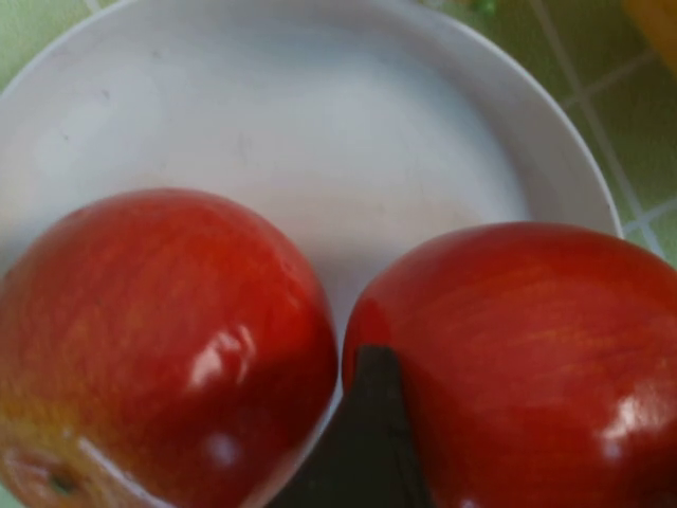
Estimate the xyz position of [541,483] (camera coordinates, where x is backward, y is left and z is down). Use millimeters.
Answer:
(-92, -29, 31)

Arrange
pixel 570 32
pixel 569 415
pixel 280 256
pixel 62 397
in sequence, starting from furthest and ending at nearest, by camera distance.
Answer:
pixel 570 32
pixel 280 256
pixel 62 397
pixel 569 415

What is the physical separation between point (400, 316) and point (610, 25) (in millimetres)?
106

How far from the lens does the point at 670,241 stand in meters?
0.180

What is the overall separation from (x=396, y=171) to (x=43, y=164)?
0.322 feet

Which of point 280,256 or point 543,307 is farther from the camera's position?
point 280,256

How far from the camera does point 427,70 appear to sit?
163 mm

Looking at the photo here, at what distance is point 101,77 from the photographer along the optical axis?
0.552 ft

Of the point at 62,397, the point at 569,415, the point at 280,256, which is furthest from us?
the point at 280,256

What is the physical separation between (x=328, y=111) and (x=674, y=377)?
11.2 centimetres

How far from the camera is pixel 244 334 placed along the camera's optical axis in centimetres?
12.9

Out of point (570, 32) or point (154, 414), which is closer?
point (154, 414)

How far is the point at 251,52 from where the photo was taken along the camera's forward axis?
0.168 metres

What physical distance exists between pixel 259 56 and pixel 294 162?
0.097ft

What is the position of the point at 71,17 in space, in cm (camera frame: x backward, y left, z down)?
(-17.5, 7.1, -6.7)

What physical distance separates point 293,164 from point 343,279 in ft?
0.123

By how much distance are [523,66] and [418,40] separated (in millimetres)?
32

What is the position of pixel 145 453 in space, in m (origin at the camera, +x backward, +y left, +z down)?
(-0.121, 0.035, 0.036)

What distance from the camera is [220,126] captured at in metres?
0.178

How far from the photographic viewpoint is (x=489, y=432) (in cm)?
9.5

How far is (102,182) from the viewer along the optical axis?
186mm

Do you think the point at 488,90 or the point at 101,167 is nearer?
the point at 488,90

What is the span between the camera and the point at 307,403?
14.2cm
